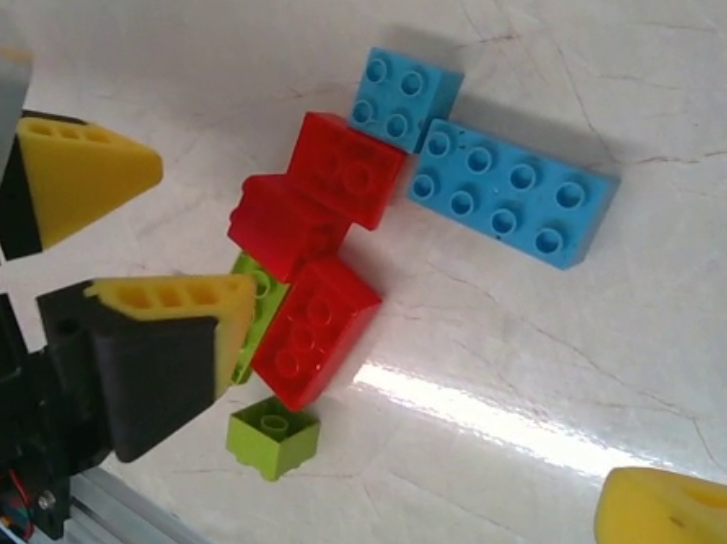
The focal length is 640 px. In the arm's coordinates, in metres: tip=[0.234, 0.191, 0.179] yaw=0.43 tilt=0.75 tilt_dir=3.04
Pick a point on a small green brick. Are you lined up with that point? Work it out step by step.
Small green brick: at (271, 438)
Spot straight below the gripper: (583, 317)
Offset right in the image: about -0.122 m
Offset up in the image: about -0.065 m
Image right, in the arm's axes = (cos(yaw), sin(yaw)) = (cos(0.43), sin(0.43)) = (0.909, 0.417)
Image up, in the arm's axes = (-sin(yaw), cos(yaw)) = (-0.417, 0.909)
Move = offset right * image right + offset up * image up = -0.122 * (0.909, 0.417) + (-0.065) * (-0.417, 0.909) = (-0.084, -0.110) m
Target = tip + move = (0.234, 0.191) + (-0.084, -0.110) = (0.150, 0.081) m
Distance to move = sqrt((-0.084)^2 + (-0.110)^2) = 0.138 m
Lined up (within 0.02 m)? 0.138 >= 0.02, so no
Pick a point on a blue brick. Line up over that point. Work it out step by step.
Blue brick: at (540, 204)
Spot straight below the gripper: (583, 317)
Offset right in the image: about -0.010 m
Offset up in the image: about 0.040 m
Image right, in the arm's axes = (cos(yaw), sin(yaw)) = (cos(0.43), sin(0.43)) = (0.909, 0.417)
Image up, in the arm's axes = (-sin(yaw), cos(yaw)) = (-0.417, 0.909)
Move = offset right * image right + offset up * image up = -0.010 * (0.909, 0.417) + 0.040 * (-0.417, 0.909) = (-0.026, 0.032) m
Target = tip + move = (0.234, 0.191) + (-0.026, 0.032) = (0.208, 0.223) m
Distance to move = sqrt((-0.026)^2 + 0.032^2) = 0.041 m
Lined up already (within 0.02 m)? 0.041 >= 0.02, so no
